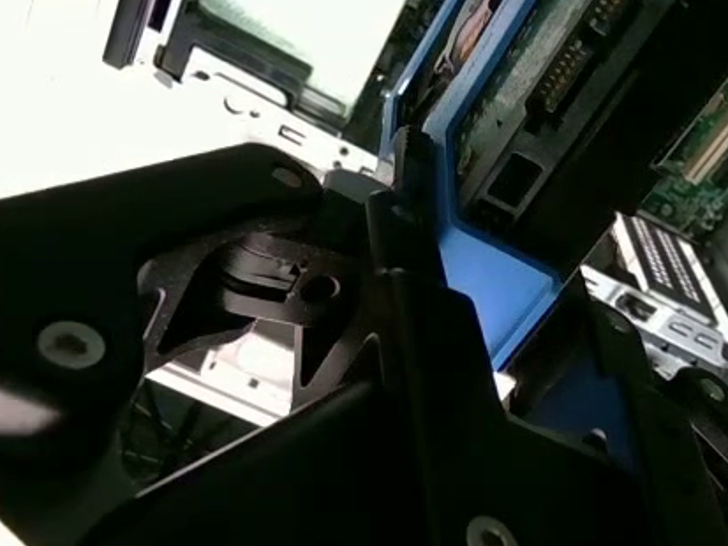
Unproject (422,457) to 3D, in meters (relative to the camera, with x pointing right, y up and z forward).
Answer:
(0.006, -0.019, 0.072)

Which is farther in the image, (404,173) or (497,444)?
(404,173)

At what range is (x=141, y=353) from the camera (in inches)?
2.93

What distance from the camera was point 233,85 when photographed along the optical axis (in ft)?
0.957

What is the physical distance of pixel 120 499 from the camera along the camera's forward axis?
0.071 m

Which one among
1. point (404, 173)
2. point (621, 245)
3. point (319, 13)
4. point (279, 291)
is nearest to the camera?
point (279, 291)

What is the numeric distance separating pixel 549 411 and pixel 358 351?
4.1cm

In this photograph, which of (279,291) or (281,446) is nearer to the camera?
(281,446)

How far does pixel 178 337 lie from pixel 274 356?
1.554 feet

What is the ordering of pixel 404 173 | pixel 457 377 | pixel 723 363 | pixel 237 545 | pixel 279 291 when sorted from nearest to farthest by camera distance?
pixel 237 545
pixel 457 377
pixel 279 291
pixel 404 173
pixel 723 363

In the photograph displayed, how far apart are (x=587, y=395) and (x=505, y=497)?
43mm

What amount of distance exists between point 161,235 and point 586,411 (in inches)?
2.68

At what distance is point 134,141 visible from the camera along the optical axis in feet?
1.650

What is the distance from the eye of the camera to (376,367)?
93 millimetres

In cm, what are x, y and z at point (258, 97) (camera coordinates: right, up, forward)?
(-4.3, 7.3, 29.3)

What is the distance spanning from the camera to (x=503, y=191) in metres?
0.130

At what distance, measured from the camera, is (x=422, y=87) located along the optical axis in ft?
0.666

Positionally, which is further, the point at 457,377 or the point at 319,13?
the point at 319,13

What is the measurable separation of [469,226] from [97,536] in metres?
0.086

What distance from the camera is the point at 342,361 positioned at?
0.104m

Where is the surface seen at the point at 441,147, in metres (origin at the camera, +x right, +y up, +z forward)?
(0.017, 0.028, 0.152)

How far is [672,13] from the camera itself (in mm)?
107

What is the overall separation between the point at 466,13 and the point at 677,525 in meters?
0.161
